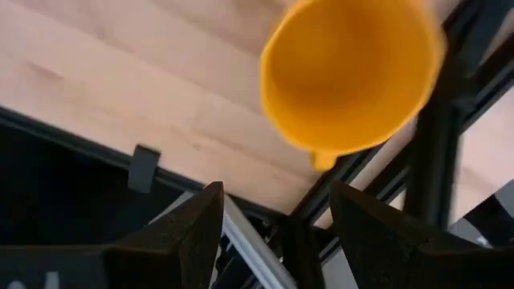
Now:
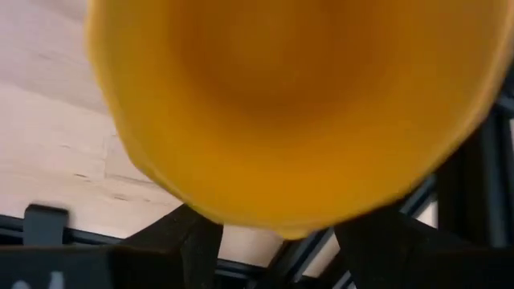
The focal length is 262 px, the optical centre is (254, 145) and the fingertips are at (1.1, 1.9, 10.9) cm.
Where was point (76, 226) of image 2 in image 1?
[162, 166]
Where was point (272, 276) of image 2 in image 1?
[292, 220]
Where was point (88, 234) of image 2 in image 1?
[168, 172]
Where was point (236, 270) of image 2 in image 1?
[262, 213]
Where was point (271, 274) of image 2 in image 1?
[293, 219]
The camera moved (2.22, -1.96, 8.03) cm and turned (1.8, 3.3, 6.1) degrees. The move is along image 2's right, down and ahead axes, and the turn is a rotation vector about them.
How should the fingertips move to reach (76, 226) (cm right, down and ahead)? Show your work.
Same point in image 1: (162, 166)
Lens distortion: small
With the camera's turn undone = (162, 166) rotated by (-1.8, -3.3, -6.1) degrees = (148, 186)
Parallax in x = 148 - 76 = 72 px
Pixels from centre = 148 - 254 = -106 px
Depth = (focal length * move right - pixels from centre * move ahead) / parallax = (262 * 2.22 - (-106) * 8.03) / 72 = (581.64 - (-851.18)) / 72 = 1432.82 / 72 = 19.9 cm
Right of the camera ~ -13.7 cm
Down from the camera ~ 6.3 cm
From the fingertips = (right, down, depth) - fingertips = (-13.7, 6.3, 19.9) - (1.1, 1.9, 10.9) = (-14.8, 4.4, 9.0) cm
Would the fingertips close on that exact spot? no
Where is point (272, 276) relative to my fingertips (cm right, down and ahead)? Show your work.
Same point in image 1: (292, 220)
Lens distortion: small
With the camera's turn undone = (292, 220) rotated by (-1.8, -3.3, -6.1) degrees = (285, 225)
Parallax in y = 225 - 276 = -51 px
Pixels from centre = 225 - 145 = 80 px
Depth = (focal length * move down - pixels from centre * move ahead) / parallax = (262 * (-1.96) - 80 * 8.03) / (-51) = (-513.52 - 642.4) / (-51) = -1155.92 / (-51) = 22.7 cm
Right of the camera ~ 1.6 cm
Down from the camera ~ 11.5 cm
From the fingertips = (right, down, depth) - fingertips = (1.6, 11.5, 22.7) - (1.1, 1.9, 10.9) = (0.5, 9.6, 11.8) cm
Would the fingertips close on that exact spot? no
